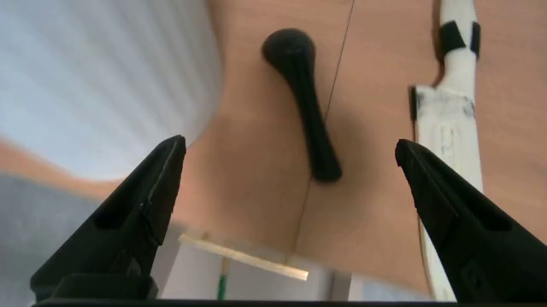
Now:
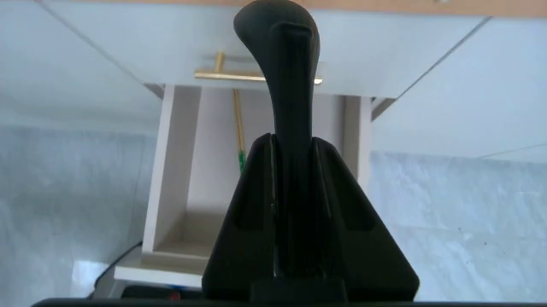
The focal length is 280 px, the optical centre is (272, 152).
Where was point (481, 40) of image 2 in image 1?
hidden
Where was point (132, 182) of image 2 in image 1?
hidden
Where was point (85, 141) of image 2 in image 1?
[77, 205]
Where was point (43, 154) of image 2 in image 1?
[31, 210]
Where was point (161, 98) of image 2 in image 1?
hidden
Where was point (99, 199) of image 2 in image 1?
hidden
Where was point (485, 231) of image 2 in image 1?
out of view
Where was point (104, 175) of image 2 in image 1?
hidden
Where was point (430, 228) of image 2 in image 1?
out of view
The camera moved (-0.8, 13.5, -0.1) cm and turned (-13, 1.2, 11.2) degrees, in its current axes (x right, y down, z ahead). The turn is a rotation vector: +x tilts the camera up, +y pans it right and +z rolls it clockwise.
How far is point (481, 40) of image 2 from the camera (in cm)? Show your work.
Same point in image 1: hidden, so can't triangulate
Depth by eye ≈ 28.4 cm
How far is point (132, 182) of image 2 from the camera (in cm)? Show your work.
Same point in image 1: hidden, so can't triangulate
Depth by eye ≈ 96.5 cm
